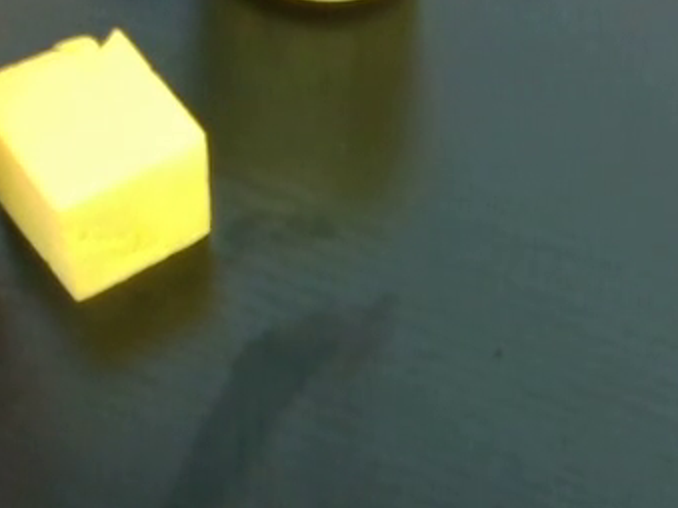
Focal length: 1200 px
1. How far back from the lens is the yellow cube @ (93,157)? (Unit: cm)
26 centimeters
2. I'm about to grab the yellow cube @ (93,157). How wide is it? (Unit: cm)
5 centimeters
